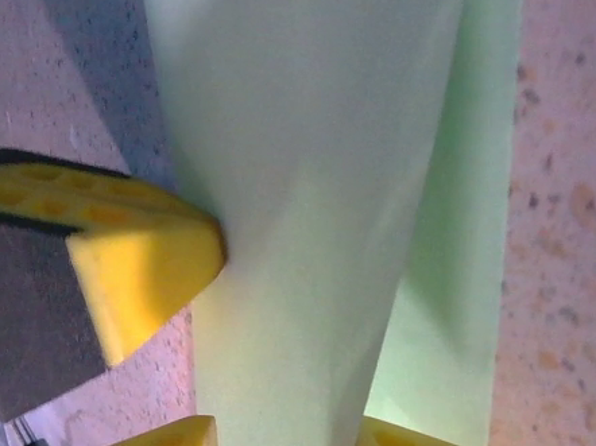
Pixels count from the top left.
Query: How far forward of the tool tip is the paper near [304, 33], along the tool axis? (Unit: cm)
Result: 4.2 centimeters.
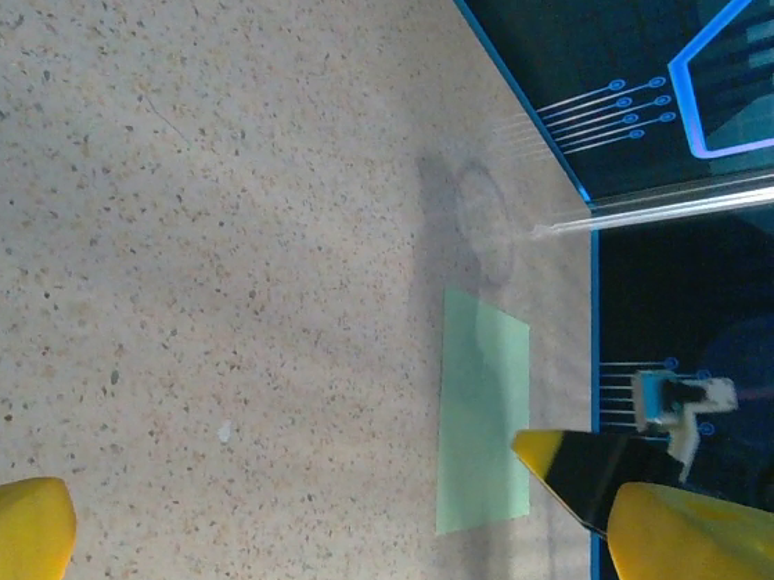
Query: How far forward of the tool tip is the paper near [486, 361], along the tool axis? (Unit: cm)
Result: 35.7 centimeters.
